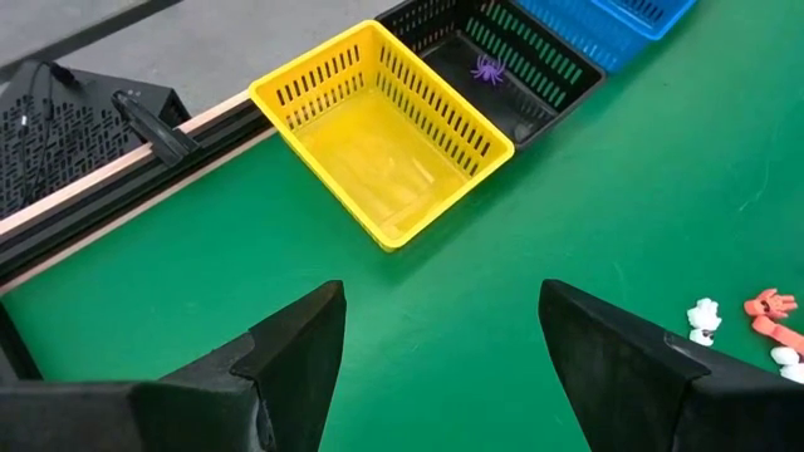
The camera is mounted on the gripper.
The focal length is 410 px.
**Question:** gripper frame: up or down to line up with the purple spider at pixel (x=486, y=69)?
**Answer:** Go up.

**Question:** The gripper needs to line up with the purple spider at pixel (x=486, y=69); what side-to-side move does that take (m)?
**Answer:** Probably 0.061 meters to the right.

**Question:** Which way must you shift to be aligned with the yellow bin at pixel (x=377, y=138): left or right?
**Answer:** Left, I think.

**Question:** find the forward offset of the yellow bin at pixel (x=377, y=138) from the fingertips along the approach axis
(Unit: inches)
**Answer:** Approx. 9.1 inches.

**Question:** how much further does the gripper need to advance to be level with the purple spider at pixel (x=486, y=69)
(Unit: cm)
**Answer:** 29.2 centimeters more.

